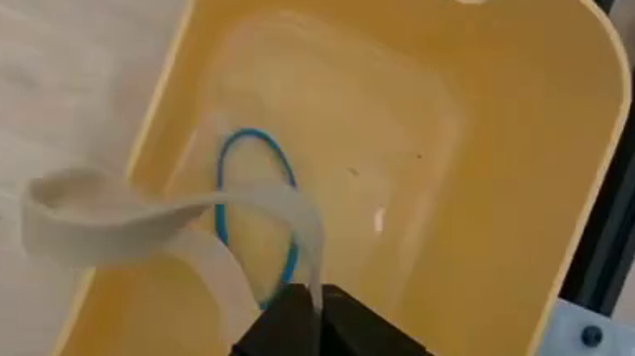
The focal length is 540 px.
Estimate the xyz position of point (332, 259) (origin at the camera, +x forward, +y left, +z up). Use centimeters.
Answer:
(23.2, -0.6, -3.6)

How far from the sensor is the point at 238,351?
0.072m

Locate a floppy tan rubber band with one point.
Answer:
(159, 228)

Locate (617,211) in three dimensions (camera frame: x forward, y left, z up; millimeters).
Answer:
(254, -133, -16)

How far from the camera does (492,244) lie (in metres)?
0.203

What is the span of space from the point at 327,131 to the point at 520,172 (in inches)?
3.05

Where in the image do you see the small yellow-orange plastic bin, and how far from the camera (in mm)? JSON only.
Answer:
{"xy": [518, 96], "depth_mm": 207}

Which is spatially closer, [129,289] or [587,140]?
[587,140]

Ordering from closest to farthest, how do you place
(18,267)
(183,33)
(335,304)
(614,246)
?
(335,304)
(183,33)
(18,267)
(614,246)

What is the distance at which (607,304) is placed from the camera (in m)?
0.249

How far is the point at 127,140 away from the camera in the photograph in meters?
0.215

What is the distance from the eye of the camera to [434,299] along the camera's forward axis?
0.729 feet

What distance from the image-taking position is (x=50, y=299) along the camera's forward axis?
0.675ft

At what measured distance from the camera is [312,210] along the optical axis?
23.0 cm

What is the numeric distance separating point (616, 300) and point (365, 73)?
152 mm

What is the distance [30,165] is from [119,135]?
0.124ft

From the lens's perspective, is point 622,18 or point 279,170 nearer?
point 279,170

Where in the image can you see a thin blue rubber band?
[258,211]

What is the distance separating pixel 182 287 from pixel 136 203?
0.041 meters

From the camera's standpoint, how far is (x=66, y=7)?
0.210m
